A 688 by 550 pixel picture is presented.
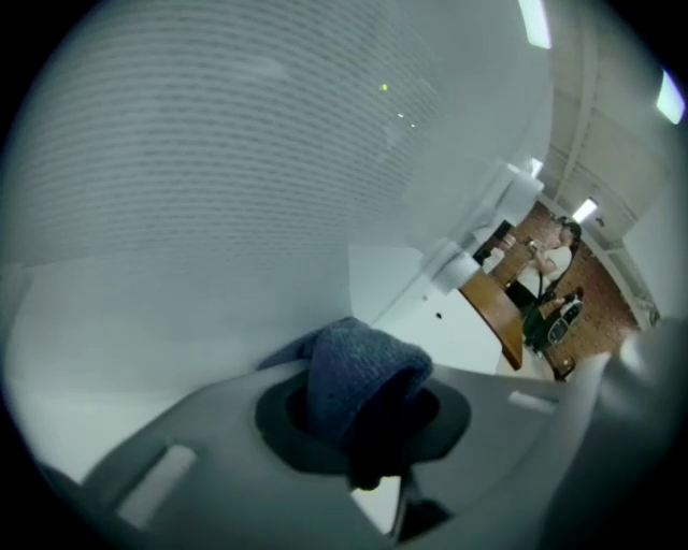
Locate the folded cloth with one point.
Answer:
(360,376)

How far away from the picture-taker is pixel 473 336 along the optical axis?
258 millimetres

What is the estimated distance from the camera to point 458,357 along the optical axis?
0.200 metres

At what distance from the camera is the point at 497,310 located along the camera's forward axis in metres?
0.475

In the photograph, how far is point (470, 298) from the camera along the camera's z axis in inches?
17.34

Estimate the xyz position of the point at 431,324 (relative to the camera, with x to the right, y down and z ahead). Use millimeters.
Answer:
(128, 83, 236)

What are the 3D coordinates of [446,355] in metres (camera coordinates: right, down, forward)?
(0.136, 0.117, 0.197)

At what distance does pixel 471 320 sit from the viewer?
300mm

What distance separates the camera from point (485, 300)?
49.4 cm

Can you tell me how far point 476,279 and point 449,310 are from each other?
1.580 feet

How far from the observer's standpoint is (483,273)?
0.754m

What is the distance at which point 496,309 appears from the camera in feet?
1.577
